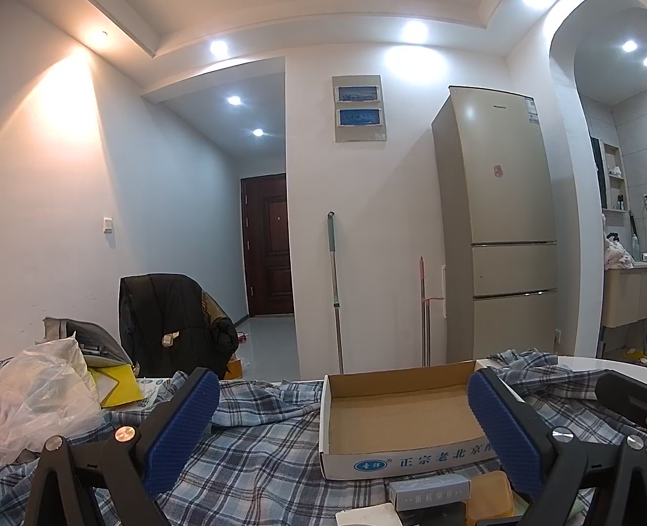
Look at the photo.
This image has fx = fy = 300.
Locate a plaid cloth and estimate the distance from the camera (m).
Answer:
[256, 467], 0.27 meters
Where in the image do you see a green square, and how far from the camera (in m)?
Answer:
I can't find the green square in this picture.
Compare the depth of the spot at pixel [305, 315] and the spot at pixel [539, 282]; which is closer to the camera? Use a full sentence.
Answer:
The nearer to the camera, of the spot at pixel [305, 315] and the spot at pixel [539, 282], is the spot at pixel [539, 282].
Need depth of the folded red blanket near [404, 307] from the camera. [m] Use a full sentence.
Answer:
I don't see any folded red blanket in this image.
